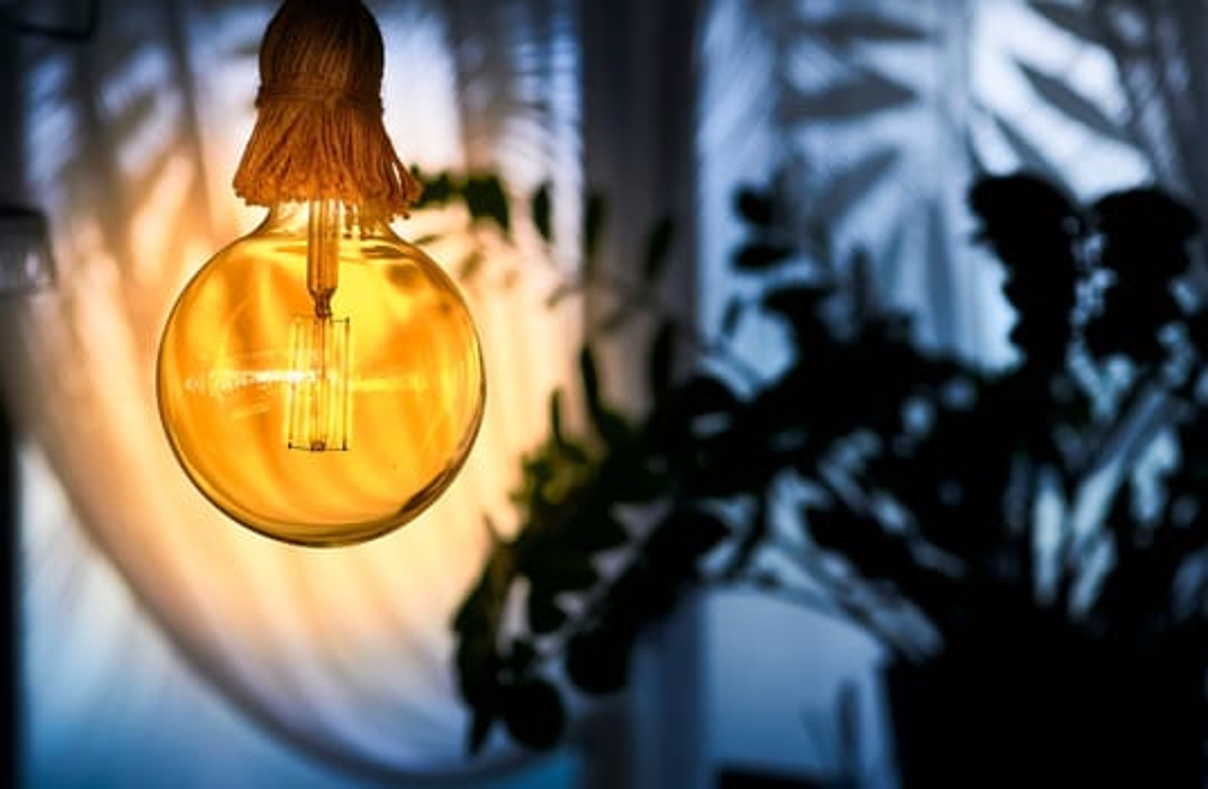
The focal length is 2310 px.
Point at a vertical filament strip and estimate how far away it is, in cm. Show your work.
Pixel: (318, 384)
Opposite edges: (318, 449), (321, 316)
Apparent size = sqrt((321 - 318)^2 + (449 - 316)^2) = 133 px
Real size: about 4.0 cm
Distance from the camera = focal length * real size / apparent size = 2310 * 4.0 / 133 = 69.5 cm
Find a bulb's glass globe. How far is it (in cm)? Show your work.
Pixel: (323, 377)
Opposite edges: (300, 206), (341, 544)
Apparent size = sqrt((341 - 300)^2 + (544 - 206)^2) = 340 px
Real size: about 10.4 cm
Distance from the camera = focal length * real size / apparent size = 2310 * 10.4 / 340 = 70.7 cm
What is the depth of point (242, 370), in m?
0.698
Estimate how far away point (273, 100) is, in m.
0.725
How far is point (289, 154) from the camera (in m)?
0.717
